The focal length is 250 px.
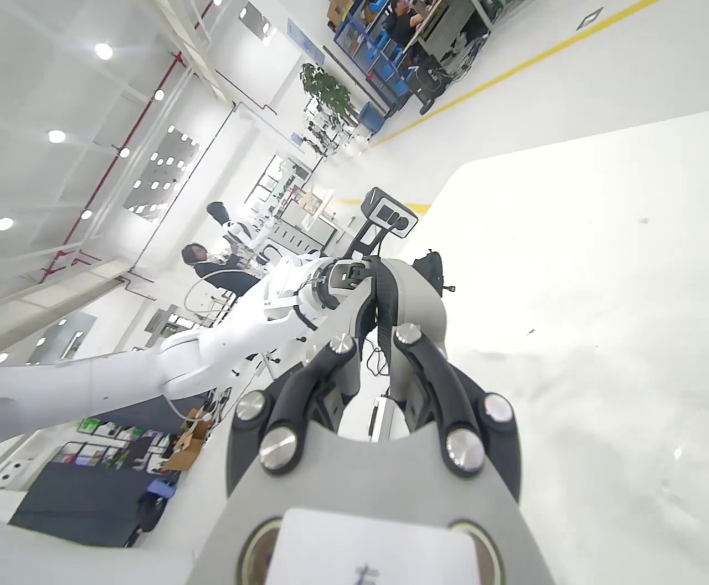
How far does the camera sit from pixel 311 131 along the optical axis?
18.372ft

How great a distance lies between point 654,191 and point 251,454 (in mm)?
517

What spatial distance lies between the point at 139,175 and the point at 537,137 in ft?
24.20

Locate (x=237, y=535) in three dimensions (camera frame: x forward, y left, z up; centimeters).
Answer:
(4.7, 2.7, -5.0)

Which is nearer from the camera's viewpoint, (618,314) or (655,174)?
(618,314)

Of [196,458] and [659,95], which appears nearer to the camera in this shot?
[659,95]

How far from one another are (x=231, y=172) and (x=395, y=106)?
4.18 metres

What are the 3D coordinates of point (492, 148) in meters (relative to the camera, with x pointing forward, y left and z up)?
(1.886, -0.892, 0.962)

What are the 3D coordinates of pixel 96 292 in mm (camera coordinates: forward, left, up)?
(4975, 5639, -374)

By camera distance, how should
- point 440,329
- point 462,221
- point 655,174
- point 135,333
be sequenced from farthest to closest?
point 135,333
point 462,221
point 655,174
point 440,329

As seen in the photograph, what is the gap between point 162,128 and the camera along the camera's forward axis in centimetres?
535.4

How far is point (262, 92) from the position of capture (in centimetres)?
553.1

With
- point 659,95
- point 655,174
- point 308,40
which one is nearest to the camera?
point 655,174

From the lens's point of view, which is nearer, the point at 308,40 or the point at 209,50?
the point at 308,40

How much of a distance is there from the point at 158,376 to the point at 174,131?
7.31 meters

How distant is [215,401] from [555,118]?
5.40 meters

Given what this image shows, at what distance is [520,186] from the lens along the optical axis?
1.730 ft

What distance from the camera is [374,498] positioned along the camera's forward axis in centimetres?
5.1

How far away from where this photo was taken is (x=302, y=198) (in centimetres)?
291.6

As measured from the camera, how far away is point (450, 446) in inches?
2.22

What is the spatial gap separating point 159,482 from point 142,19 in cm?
747.0

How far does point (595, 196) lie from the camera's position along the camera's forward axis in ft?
1.29

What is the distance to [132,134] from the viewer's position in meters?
5.12
